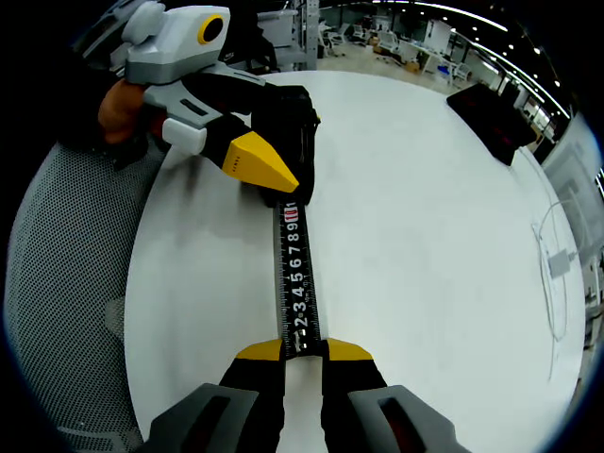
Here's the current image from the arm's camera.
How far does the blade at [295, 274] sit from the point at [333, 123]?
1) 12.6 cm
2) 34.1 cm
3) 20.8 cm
3)
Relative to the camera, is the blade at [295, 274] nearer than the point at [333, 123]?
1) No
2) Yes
2)
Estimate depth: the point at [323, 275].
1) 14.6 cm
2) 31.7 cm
1)
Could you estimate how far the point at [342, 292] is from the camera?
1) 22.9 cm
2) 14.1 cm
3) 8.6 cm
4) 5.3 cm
2)
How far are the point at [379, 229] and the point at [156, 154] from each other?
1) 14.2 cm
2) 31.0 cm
2)
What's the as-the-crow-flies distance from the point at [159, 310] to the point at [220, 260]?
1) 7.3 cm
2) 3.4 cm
1)
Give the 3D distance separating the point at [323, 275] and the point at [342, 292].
1.9 cm
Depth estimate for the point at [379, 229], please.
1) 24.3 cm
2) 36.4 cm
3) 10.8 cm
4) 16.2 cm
4)
